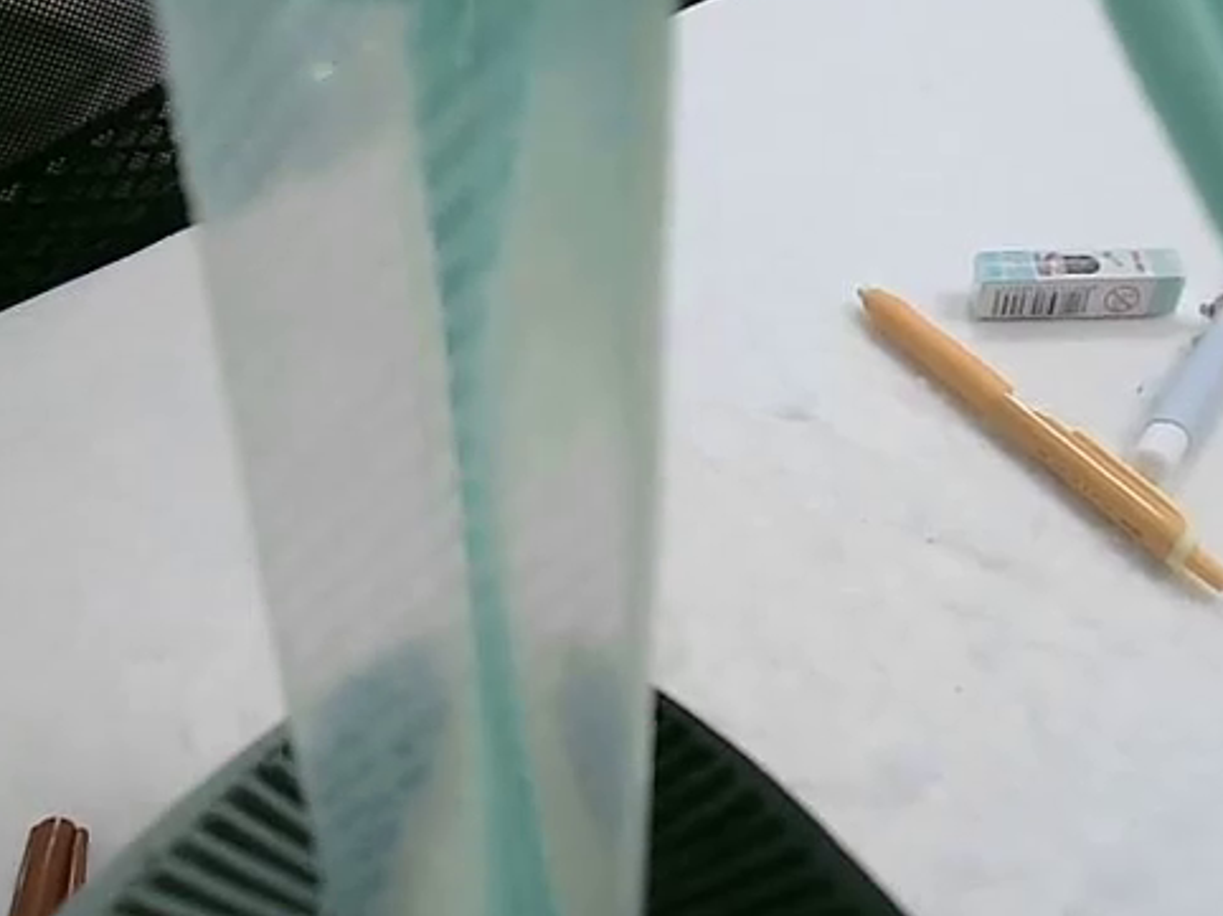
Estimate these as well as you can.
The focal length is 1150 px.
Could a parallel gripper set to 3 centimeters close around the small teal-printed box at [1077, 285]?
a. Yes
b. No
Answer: a
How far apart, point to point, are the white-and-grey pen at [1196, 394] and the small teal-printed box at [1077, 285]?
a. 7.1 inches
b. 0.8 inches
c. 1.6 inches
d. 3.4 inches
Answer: c
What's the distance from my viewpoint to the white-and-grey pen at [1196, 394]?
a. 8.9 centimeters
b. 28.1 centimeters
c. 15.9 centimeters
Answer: b
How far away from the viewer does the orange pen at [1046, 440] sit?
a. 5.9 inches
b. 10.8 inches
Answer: b
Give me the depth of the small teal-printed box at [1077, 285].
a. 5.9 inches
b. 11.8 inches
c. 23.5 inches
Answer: b
